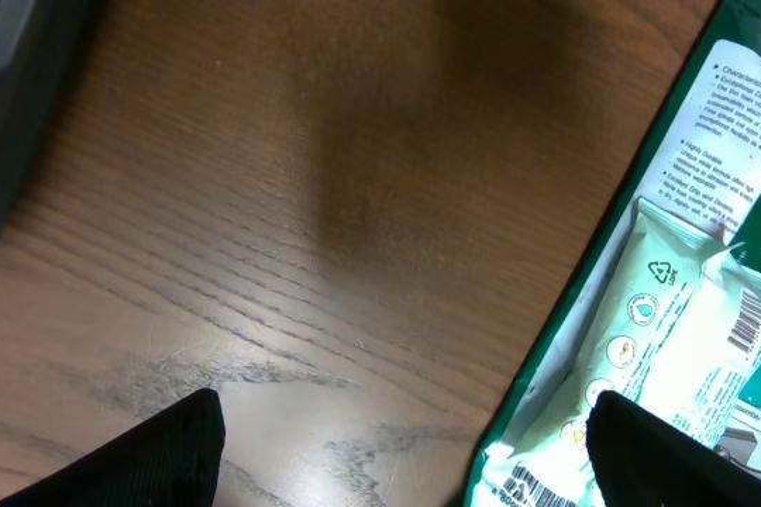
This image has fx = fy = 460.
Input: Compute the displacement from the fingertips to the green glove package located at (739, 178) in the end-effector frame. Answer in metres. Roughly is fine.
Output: Right: 0.15 m / up: 0.02 m / forward: 0.12 m.
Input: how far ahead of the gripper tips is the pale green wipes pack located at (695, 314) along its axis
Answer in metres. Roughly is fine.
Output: 0.08 m.
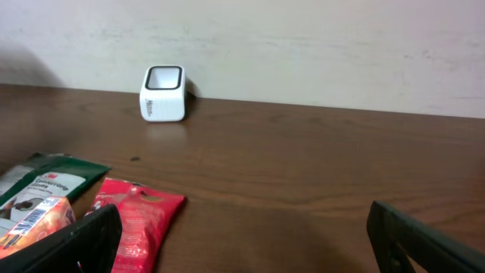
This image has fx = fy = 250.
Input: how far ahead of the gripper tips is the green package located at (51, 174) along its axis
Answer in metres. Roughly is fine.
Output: 0.21 m.
